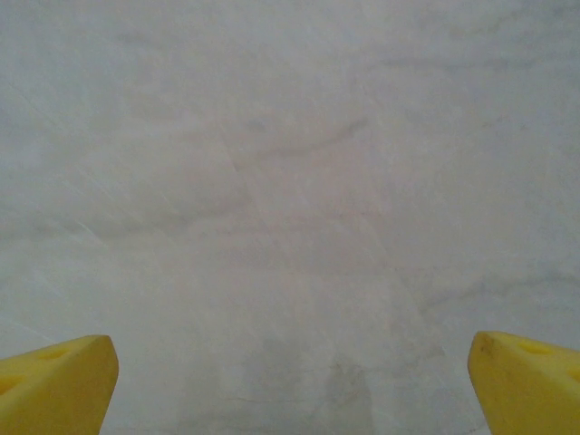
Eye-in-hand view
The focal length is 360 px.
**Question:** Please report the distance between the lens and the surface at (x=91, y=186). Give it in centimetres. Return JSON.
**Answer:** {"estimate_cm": 21.6}

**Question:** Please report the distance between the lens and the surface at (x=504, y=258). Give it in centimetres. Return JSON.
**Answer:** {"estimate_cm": 20.8}

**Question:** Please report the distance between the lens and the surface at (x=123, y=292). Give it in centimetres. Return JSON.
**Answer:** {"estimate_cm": 19.2}

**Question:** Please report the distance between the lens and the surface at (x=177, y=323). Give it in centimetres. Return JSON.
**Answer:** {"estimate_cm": 18.7}

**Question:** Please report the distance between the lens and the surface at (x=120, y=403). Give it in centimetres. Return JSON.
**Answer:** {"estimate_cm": 17.2}

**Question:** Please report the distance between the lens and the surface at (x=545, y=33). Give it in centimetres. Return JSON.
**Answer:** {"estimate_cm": 28.1}

